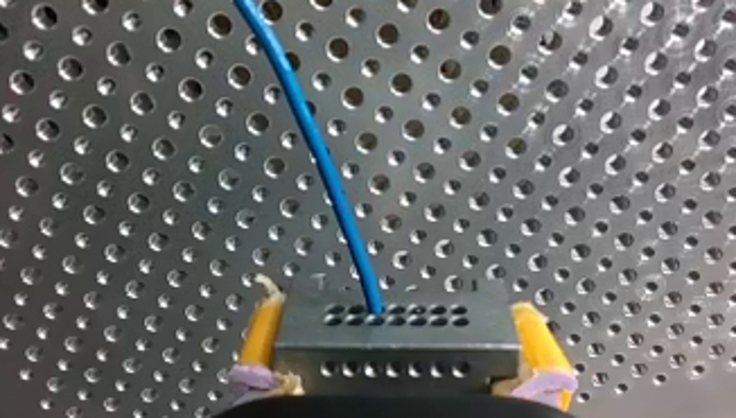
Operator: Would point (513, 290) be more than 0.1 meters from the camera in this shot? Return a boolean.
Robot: True
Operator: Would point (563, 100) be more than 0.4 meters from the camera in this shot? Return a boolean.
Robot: False
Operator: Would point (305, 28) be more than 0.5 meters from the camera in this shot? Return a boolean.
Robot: False
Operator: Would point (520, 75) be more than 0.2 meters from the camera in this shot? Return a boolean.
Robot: True
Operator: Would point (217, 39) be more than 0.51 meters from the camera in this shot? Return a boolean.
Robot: False
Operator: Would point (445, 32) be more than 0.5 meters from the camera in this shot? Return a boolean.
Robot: False
